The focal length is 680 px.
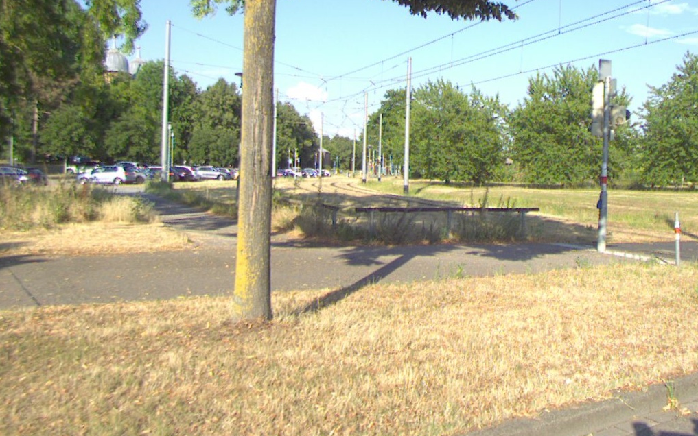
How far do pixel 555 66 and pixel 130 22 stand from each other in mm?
46854

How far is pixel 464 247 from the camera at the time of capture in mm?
13267

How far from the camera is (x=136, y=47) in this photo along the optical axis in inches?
445

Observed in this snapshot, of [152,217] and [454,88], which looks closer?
[152,217]

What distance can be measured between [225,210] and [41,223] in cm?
747

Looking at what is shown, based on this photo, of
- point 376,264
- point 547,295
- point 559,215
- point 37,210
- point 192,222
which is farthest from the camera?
point 559,215

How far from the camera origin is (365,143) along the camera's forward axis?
217 ft

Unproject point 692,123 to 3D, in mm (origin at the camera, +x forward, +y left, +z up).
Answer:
(43734, -23118, 6096)

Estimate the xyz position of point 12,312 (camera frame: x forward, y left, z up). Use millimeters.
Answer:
(6639, 3089, -833)

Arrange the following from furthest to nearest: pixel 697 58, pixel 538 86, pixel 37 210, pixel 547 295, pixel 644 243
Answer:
1. pixel 538 86
2. pixel 697 58
3. pixel 644 243
4. pixel 37 210
5. pixel 547 295

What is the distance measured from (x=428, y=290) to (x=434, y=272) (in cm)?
133

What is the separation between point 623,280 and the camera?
29.0 ft

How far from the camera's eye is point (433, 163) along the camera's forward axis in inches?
2095

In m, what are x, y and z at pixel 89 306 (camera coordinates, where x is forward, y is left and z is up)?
(6.98, 2.52, -0.82)

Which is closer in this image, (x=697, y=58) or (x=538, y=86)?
(x=697, y=58)

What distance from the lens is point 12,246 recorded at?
1059 cm

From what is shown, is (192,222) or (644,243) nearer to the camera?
(644,243)

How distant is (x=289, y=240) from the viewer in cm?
1378

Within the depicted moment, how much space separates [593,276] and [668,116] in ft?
135

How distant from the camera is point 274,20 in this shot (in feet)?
18.6

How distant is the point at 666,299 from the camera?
7558 mm

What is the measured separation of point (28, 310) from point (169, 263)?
3226 mm

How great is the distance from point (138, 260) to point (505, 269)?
5.31 m
